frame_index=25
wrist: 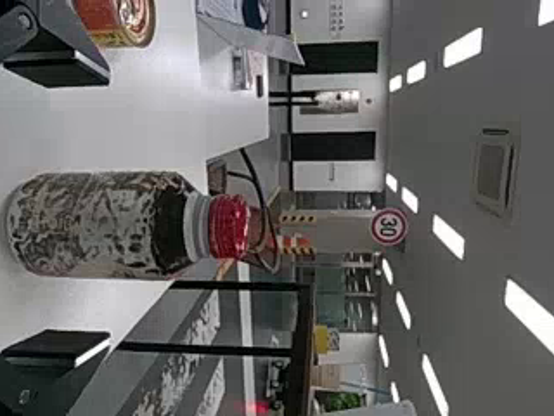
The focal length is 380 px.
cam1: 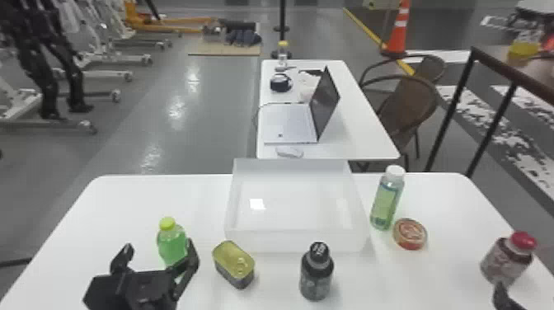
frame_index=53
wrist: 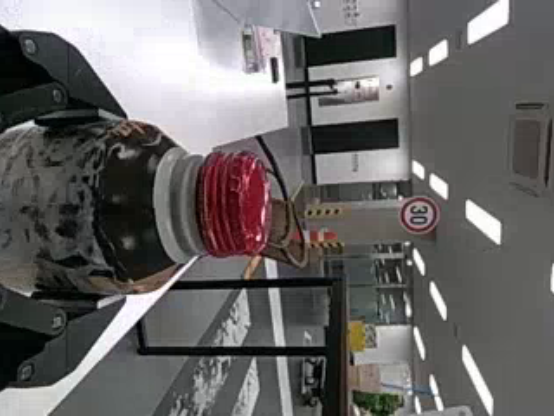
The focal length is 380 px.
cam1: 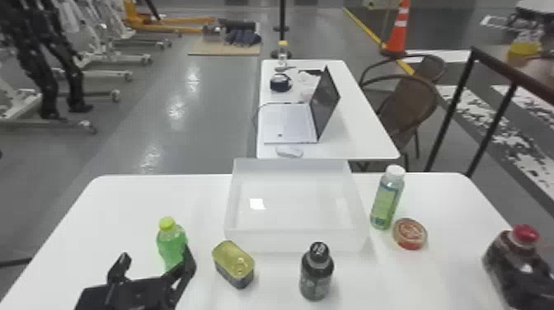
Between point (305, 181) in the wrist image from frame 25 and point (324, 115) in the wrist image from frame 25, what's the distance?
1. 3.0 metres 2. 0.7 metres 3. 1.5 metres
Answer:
3
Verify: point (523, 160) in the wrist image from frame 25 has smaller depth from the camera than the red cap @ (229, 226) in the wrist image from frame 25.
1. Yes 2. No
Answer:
2
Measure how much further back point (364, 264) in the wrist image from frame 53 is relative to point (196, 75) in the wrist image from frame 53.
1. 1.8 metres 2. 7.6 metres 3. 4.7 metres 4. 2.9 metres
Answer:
2
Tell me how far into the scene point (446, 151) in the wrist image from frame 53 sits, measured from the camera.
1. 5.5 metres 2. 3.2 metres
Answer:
1
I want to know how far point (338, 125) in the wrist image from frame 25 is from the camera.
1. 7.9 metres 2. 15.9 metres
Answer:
1
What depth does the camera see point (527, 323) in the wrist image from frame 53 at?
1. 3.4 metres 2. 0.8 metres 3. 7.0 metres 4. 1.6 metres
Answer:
1
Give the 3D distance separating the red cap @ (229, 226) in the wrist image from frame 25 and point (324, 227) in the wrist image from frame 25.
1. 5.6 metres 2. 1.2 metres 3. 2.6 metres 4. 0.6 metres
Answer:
1
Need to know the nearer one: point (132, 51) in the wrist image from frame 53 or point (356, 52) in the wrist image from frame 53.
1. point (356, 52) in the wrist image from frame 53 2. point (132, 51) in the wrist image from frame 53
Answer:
2
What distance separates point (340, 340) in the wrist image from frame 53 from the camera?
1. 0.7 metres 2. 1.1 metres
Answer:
2
